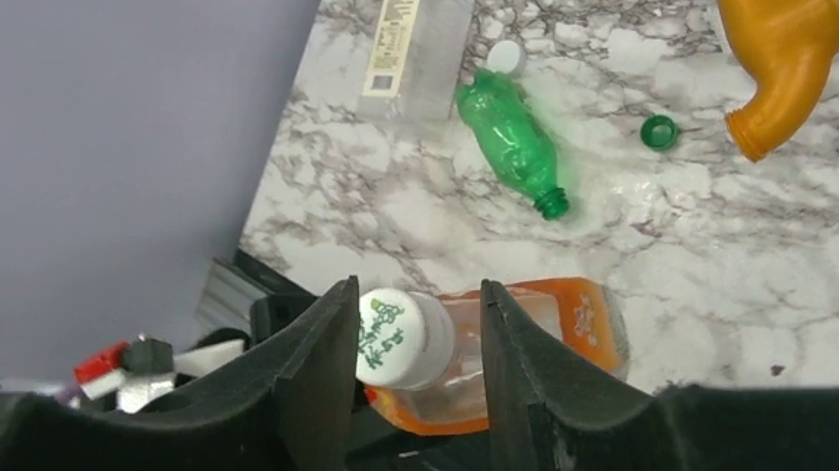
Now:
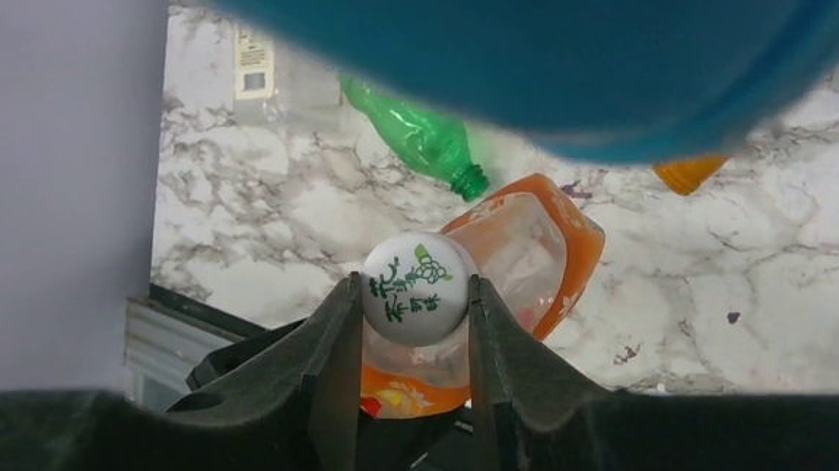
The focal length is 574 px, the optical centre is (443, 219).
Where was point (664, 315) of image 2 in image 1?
[710, 357]
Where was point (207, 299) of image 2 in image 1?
[286, 271]
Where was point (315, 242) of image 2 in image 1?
[397, 237]
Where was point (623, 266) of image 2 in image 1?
[679, 304]
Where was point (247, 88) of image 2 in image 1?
[374, 87]
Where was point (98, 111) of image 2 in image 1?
[236, 89]
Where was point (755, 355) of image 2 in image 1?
hidden
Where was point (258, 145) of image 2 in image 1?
[366, 143]
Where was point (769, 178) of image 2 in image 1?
[833, 246]
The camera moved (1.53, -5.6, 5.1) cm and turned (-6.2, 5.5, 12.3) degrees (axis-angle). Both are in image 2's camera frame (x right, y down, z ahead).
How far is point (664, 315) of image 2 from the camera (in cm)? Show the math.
In image 1: (710, 357)
Lens distortion: small
Corrected for the turn = (710, 357) rotated by (6.2, -5.5, -12.3) degrees = (658, 238)
Shift in y = 238 - 315 = -77 px
Pixels from centre = 238 - 219 = 19 px
Depth = (focal length · move down - pixels from centre · move ahead) / shift = (574 · (-5.6) - 19 · 5.1) / (-77) = (-3214.4 - 96.9) / (-77) = -3311.3 / (-77) = 43.0 cm
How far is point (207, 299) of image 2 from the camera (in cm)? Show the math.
In image 1: (286, 271)
Lens distortion: small
Corrected for the turn = (286, 271) rotated by (6.2, -5.5, -12.3) degrees = (235, 249)
Shift in y = 249 - 299 = -50 px
Pixels from centre = 249 - 219 = 30 px
Depth = (focal length · move down - pixels from centre · move ahead) / shift = (574 · (-5.6) - 30 · 5.1) / (-50) = (-3214.4 - 153) / (-50) = -3367.4 / (-50) = 67.3 cm
